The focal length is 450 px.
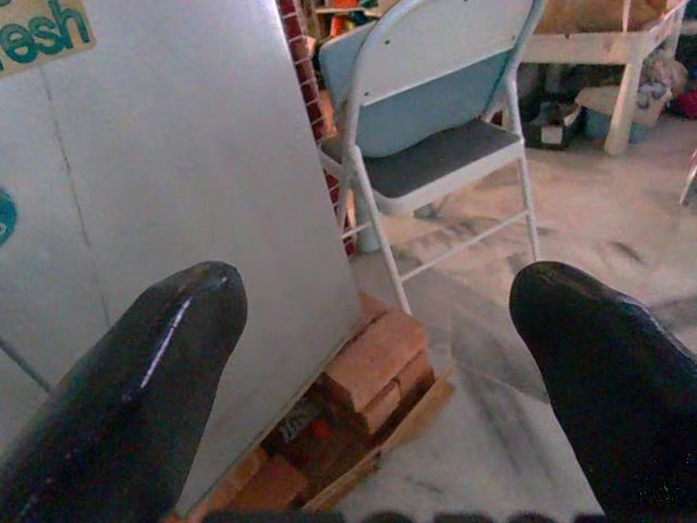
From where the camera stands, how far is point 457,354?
1042 millimetres

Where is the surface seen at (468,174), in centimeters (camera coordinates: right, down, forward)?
(25.2, -19.0, 94.1)

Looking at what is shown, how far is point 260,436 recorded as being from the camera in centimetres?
72.3

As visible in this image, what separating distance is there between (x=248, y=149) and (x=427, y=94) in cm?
46.3

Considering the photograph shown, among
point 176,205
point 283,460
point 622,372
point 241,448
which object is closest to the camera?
point 622,372

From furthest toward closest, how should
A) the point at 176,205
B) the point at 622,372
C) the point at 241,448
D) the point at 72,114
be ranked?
the point at 241,448
the point at 176,205
the point at 72,114
the point at 622,372

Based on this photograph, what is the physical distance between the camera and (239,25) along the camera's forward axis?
0.522 meters

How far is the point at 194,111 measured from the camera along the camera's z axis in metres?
0.503

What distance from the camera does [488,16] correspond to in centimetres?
78.9

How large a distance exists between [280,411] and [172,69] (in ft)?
1.775

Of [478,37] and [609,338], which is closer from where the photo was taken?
[609,338]

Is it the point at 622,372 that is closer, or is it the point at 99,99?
the point at 622,372

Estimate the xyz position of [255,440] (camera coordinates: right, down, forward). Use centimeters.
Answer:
(-15.4, 28.6, 71.7)

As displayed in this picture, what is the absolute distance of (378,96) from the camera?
0.796m

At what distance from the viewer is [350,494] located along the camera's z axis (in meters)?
0.851

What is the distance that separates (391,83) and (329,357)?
1.679 feet

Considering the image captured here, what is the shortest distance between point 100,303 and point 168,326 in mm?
472

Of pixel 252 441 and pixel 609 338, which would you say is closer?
pixel 609 338

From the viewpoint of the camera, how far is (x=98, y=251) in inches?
18.06

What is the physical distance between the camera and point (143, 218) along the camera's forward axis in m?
0.486

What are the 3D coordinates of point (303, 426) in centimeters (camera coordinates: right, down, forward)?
(-10.0, 34.5, 94.1)

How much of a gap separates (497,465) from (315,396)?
0.379m

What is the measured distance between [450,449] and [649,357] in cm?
90.3
